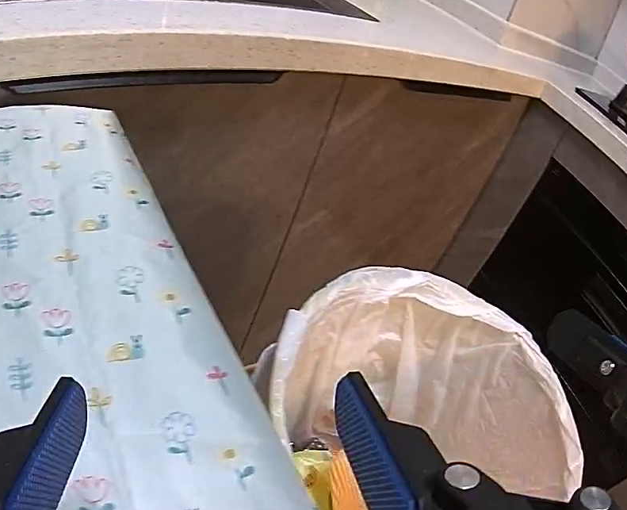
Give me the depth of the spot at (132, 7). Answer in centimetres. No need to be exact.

43 cm

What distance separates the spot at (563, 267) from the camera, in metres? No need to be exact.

0.91 m

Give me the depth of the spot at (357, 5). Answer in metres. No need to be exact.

0.73 m

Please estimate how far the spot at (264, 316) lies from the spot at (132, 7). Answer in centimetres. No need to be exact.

61 cm

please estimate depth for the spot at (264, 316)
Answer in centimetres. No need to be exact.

90 cm

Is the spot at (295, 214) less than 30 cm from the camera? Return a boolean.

false

